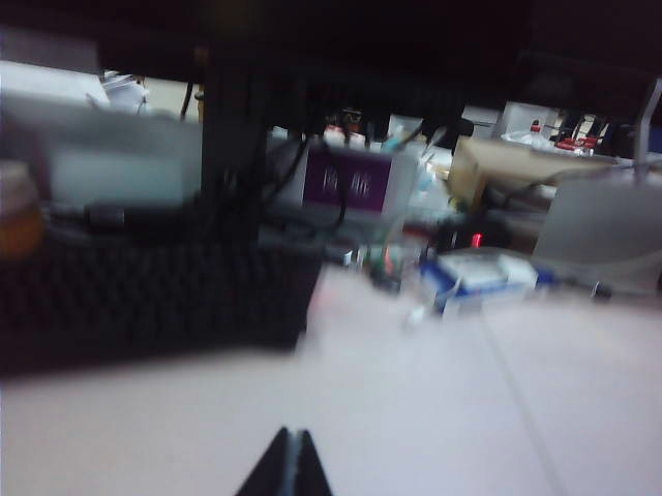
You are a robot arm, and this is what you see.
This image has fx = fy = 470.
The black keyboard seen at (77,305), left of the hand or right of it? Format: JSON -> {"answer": "left"}
